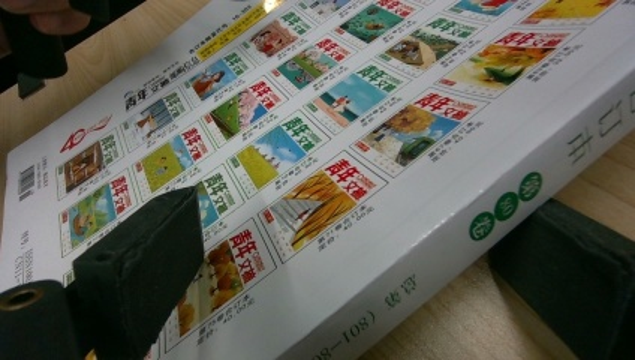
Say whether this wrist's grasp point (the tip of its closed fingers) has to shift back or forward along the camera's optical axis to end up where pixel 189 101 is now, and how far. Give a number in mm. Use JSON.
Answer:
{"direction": "forward", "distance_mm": 43}

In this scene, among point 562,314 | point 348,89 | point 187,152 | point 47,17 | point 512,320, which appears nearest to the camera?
point 562,314

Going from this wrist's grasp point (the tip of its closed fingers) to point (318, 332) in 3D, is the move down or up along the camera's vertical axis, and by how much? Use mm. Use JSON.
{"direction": "down", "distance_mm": 26}

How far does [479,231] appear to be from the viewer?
2.88 inches

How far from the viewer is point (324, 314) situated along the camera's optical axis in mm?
69

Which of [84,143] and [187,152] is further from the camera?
[84,143]

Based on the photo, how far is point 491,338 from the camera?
3.45 inches

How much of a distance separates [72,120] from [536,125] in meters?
0.216

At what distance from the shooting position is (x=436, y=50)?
0.107 m

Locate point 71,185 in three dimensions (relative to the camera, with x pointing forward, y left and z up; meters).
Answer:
(0.146, 0.111, -0.002)

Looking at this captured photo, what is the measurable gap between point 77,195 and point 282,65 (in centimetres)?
10.5

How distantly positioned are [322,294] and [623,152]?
4.23 inches

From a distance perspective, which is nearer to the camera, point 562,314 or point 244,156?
point 562,314

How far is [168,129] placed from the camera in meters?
0.149

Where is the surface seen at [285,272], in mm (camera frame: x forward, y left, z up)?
(80, 8, -23)

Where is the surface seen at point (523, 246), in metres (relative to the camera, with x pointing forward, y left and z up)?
(0.077, -0.049, -0.016)

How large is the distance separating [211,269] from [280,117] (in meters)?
0.063

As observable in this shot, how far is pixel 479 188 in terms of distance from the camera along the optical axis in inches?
2.78

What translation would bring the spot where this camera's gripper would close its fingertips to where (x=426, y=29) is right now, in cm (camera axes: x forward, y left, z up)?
(1.0, -3.2, 6.3)

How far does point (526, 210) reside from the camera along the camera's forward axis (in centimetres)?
7.5

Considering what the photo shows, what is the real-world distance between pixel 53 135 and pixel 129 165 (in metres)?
0.075

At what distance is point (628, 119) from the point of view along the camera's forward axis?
0.079m

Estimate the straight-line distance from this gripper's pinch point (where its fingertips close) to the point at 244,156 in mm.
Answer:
40

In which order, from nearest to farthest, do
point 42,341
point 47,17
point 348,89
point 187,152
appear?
point 42,341 → point 348,89 → point 187,152 → point 47,17

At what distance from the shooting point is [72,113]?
0.604 feet

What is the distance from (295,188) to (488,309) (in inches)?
2.55
